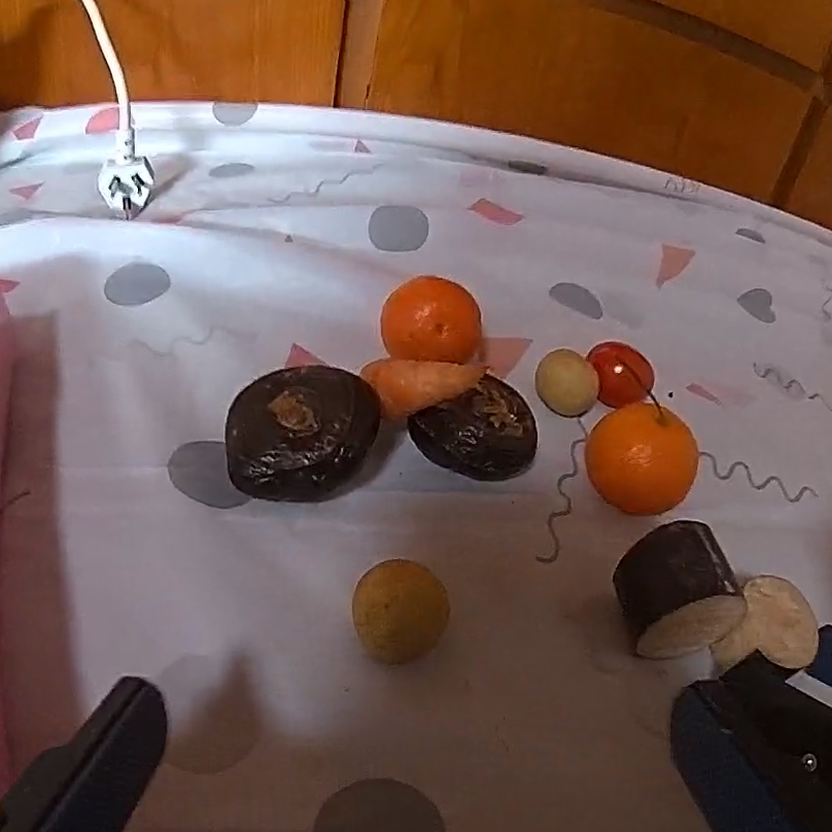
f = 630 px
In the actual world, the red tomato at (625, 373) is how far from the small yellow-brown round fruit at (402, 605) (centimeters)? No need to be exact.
15 centimeters
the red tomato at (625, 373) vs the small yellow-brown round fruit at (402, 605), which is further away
The red tomato
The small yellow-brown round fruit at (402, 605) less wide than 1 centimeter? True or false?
False
